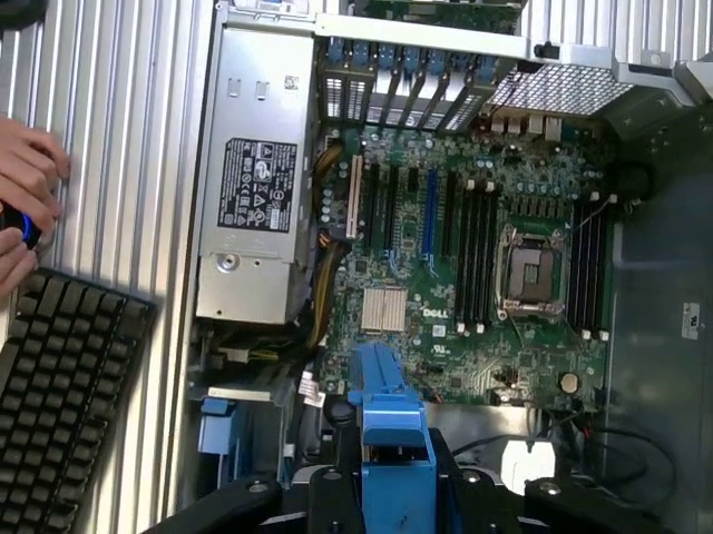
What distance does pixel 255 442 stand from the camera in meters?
0.436

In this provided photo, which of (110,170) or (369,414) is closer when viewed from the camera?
(369,414)

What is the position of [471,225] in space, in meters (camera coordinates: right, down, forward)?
(0.124, -0.050, 0.468)

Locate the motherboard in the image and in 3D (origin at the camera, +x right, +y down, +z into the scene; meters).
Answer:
(479, 256), at (0.132, -0.017, 0.467)

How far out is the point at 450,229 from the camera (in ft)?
1.517

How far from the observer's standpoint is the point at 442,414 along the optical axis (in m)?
0.467

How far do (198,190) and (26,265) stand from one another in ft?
0.849

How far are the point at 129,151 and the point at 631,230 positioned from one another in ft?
1.780

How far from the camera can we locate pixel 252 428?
436mm

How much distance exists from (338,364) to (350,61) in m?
0.286

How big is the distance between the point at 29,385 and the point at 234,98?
0.356 m

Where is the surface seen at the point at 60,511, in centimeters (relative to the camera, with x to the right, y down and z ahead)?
(-29.0, 23.6, 42.6)

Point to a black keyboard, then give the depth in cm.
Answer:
(61, 389), 43.1 cm

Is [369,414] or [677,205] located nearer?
[369,414]

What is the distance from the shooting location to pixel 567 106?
16.36 inches

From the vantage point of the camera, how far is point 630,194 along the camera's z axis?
1.485 feet

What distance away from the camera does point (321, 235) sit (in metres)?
0.432

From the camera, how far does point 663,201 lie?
0.411 metres
